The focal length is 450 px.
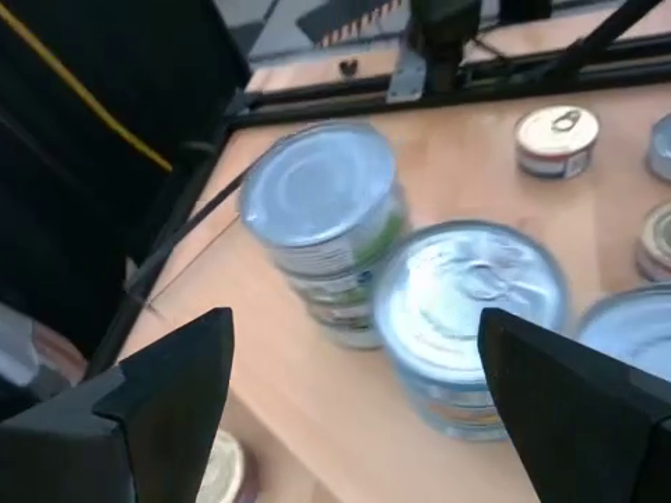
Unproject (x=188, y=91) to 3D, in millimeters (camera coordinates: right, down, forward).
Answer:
(-619, -670, 1865)

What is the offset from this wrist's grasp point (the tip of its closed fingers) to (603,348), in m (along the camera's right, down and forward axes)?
(0.099, 0.017, 0.069)

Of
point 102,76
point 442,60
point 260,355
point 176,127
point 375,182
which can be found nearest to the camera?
point 375,182

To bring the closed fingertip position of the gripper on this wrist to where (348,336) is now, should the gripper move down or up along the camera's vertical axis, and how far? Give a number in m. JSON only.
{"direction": "down", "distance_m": 0.035}

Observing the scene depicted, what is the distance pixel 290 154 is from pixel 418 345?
12.3 cm

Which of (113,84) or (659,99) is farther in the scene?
(113,84)

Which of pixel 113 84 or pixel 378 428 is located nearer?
pixel 378 428

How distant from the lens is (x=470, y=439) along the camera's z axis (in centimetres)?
25.6

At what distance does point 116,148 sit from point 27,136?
12.91 inches

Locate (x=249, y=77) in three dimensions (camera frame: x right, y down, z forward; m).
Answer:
(-0.390, -0.783, 2.023)

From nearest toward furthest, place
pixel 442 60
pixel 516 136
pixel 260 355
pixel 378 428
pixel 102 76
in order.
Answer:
pixel 378 428 → pixel 260 355 → pixel 516 136 → pixel 442 60 → pixel 102 76

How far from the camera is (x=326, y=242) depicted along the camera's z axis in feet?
0.70

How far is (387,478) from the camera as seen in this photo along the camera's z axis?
0.26m

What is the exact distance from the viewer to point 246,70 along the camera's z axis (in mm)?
2012

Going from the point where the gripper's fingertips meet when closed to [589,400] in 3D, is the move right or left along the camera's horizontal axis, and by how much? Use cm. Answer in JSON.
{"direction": "right", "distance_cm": 3.5}

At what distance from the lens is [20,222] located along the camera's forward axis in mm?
1380

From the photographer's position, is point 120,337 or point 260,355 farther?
point 120,337

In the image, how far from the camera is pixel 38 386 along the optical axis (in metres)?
1.35

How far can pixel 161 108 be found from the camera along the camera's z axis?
1827 mm

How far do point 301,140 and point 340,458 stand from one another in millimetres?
193

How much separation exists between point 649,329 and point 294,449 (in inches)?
8.19

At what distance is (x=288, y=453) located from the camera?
0.949 ft

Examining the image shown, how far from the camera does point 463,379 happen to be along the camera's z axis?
0.19 m

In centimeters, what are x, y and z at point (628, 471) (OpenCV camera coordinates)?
(4.1, 3.1, 6.4)

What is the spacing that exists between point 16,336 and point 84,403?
1504 mm

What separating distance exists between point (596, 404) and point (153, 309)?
38.8cm

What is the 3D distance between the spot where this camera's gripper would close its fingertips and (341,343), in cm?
20.8
